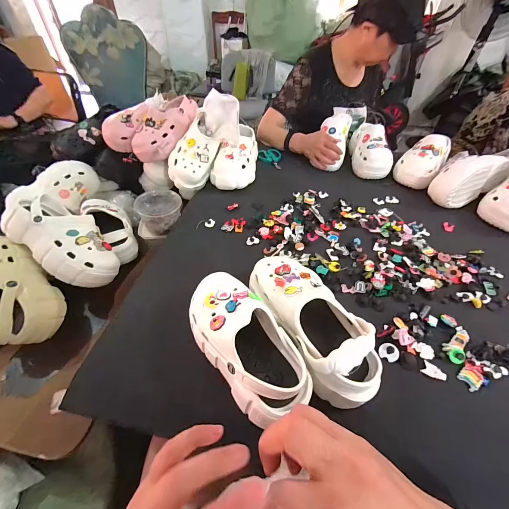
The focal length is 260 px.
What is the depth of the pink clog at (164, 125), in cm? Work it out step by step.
Endpoints: (185, 95), (140, 161)
Real size ≈ 24.3 cm
Size in the image = √((185 − 140)² + (161 − 95)²) = 80 px
Depth = focal length × real size / size in the image = 260 × 24.3 / 80 = 79.0 cm
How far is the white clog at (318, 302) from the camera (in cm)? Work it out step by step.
Endpoints: (268, 256), (362, 405)
Real size ≈ 28.3 cm
Size in the image = √((362 − 268)² + (405 − 256)²) = 176 px
Depth = focal length × real size / size in the image = 260 × 28.3 / 176 = 41.8 cm
